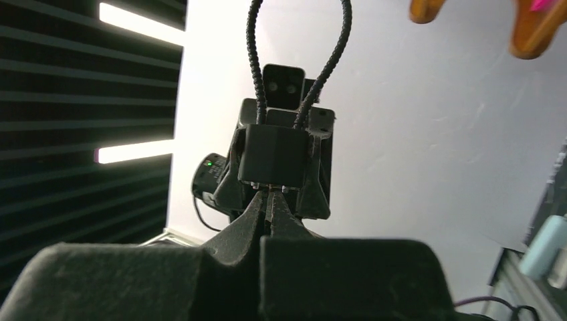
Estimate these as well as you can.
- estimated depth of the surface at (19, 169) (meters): 2.46
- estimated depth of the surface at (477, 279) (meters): 0.66
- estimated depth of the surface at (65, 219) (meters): 2.89
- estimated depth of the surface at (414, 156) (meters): 0.67
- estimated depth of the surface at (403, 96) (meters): 0.66
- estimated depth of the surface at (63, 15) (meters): 2.36
